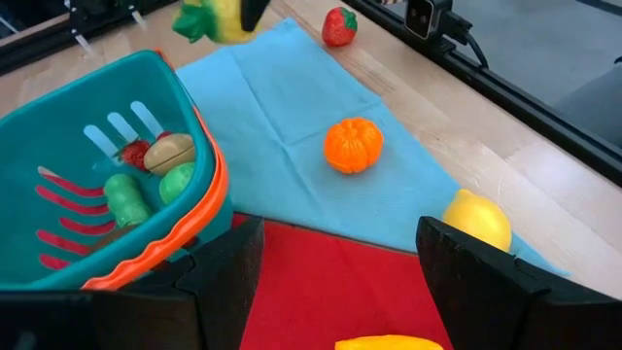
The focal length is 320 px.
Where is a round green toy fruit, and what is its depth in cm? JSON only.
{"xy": [176, 180], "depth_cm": 26.2}
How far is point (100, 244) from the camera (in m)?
0.258
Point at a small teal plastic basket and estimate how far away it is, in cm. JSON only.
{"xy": [65, 134], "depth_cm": 32.0}
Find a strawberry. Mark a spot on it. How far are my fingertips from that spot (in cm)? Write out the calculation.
Where the fingertips would meet: at (343, 234), depth ≈ 11.0 cm
Strawberry: at (340, 28), depth ≈ 39.1 cm
Ahead = object depth − fingertip depth = 39.1 − 11.0 = 28.1 cm
Right of the fingertips ≈ 2.3 cm
Down from the fingertips ≈ -20.6 cm
Straight-line distance = √(ahead² + right² + down²) = √(28.1² + 2.3² + (-20.6)²) = 34.9 cm
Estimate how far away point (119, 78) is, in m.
0.319
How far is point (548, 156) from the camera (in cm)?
27.1
